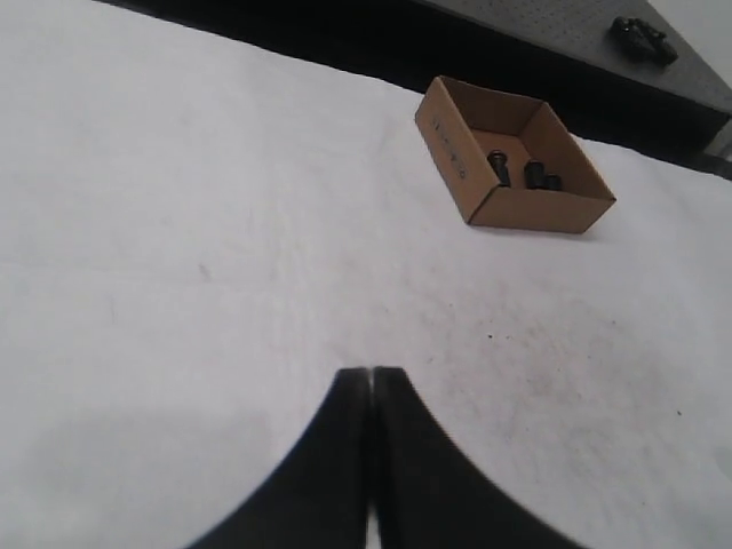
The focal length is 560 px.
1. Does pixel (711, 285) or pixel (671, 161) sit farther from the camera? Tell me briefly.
Pixel (671, 161).
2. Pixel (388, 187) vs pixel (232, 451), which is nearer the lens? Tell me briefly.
Pixel (232, 451) is the nearer one.
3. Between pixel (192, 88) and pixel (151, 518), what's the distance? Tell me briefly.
roughly 33.9 cm
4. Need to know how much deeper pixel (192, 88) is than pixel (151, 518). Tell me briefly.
Around 21.6 cm, I think.
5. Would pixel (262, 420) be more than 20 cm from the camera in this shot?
yes
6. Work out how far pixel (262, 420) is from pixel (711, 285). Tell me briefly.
Roughly 52.3 cm.
